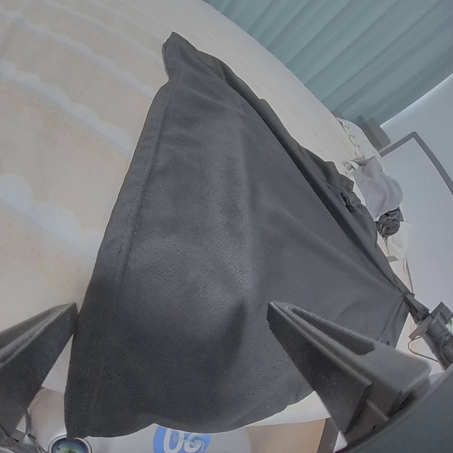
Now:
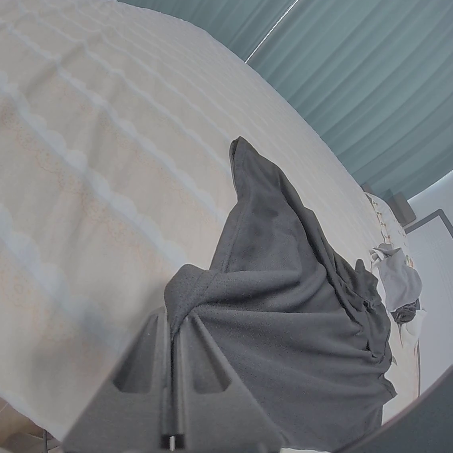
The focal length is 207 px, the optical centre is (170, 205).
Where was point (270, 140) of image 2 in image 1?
[216, 49]
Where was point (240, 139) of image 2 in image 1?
[172, 34]
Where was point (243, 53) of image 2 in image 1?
out of view
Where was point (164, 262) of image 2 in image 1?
[71, 120]
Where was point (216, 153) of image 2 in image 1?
[144, 47]
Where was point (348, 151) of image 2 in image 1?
[314, 79]
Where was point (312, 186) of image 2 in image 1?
[268, 92]
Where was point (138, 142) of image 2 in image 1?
[51, 37]
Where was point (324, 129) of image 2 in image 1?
[287, 59]
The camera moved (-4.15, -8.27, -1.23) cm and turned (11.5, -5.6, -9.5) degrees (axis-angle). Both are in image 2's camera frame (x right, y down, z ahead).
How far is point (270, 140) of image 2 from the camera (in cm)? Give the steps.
Same point in image 1: (216, 49)
Lens distortion: too large to triangulate
Depth by eye ≈ 41.8 cm
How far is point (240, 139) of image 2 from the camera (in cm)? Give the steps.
Same point in image 1: (172, 34)
Lens distortion: too large to triangulate
Depth by eye ≈ 29.8 cm
